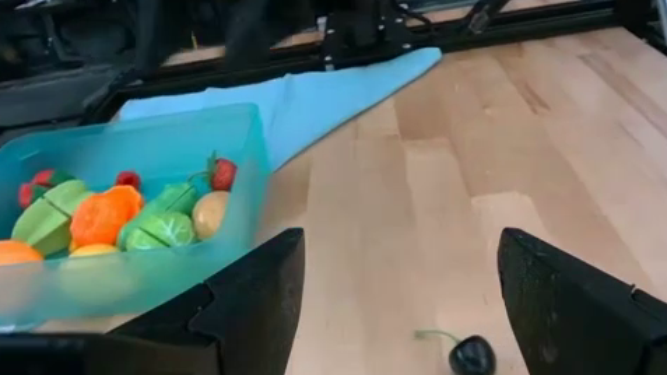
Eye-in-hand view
In this image, the depth of the cherry at (x=470, y=357) is roughly 24.6 centimeters.
In this image, the depth of the surface at (x=581, y=300) is roughly 7.0 centimeters.
In this image, the depth of the surface at (x=6, y=195) is roughly 43.6 centimeters.
